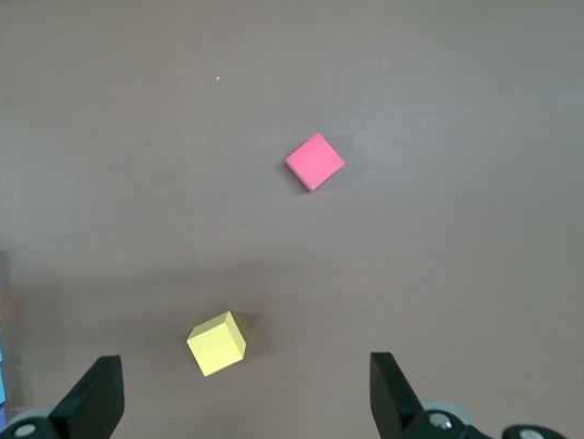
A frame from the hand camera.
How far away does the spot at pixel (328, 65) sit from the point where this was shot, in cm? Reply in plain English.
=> The spot at pixel (328, 65) sits 63.8cm from the camera.
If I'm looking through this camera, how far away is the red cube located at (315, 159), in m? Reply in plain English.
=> The z-distance from the camera to the red cube located at (315, 159) is 0.589m.
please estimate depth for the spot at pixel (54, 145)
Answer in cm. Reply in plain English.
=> The distance from the camera to the spot at pixel (54, 145) is 64.1cm.
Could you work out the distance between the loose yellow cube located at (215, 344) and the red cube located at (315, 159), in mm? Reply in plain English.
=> Taking depth into account, the loose yellow cube located at (215, 344) and the red cube located at (315, 159) are 299mm apart.
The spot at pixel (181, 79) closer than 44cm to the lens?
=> nope
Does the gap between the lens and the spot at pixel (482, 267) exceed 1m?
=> nope
